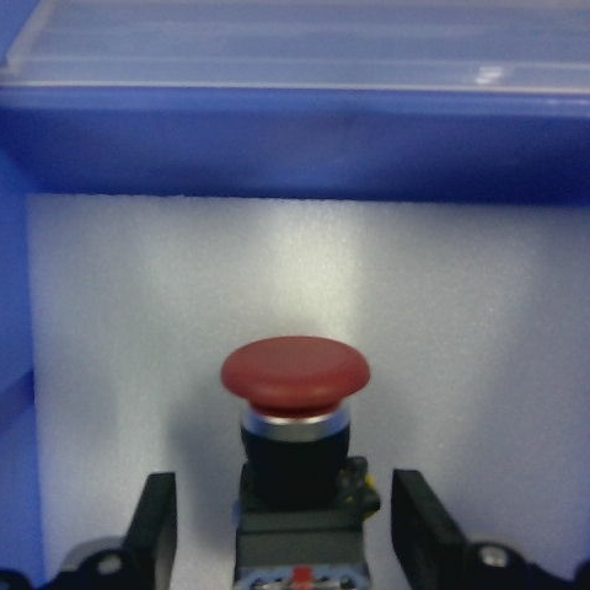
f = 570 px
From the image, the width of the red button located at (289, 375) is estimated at 4 centimetres.
